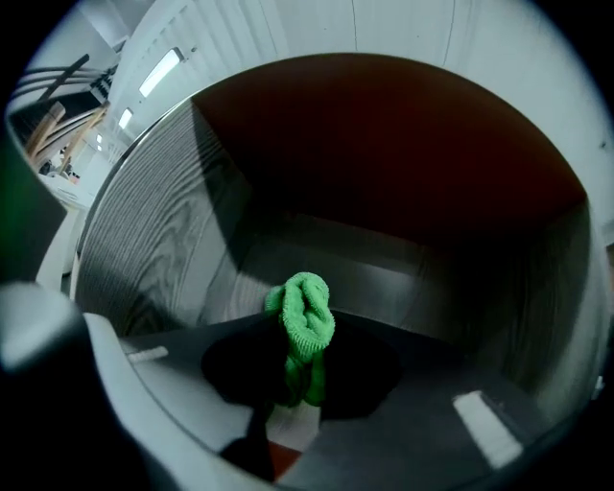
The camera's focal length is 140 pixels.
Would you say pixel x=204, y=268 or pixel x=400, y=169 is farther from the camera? Pixel x=204, y=268.
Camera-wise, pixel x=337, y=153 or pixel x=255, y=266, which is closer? Pixel x=337, y=153.
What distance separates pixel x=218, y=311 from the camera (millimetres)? 132 mm.
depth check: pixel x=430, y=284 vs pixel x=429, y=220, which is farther Pixel x=430, y=284.
